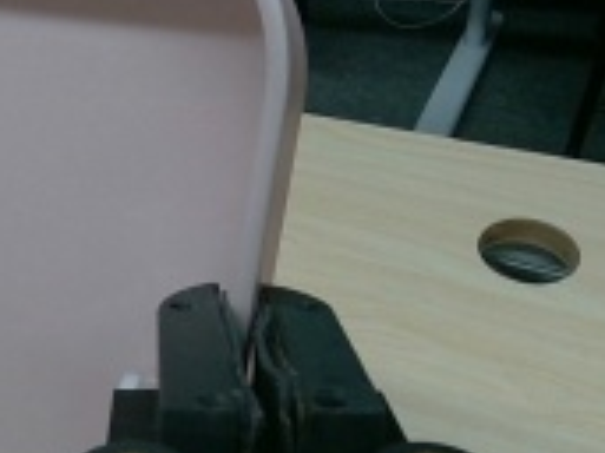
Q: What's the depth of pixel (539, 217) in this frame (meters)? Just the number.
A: 0.446
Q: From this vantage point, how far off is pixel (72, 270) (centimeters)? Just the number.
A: 14.9
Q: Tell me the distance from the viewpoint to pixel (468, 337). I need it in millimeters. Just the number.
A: 381
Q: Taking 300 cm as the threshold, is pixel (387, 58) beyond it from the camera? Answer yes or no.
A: No.
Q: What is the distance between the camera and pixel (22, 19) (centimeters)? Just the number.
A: 14.6
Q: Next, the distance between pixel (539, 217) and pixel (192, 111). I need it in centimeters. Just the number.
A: 34.7
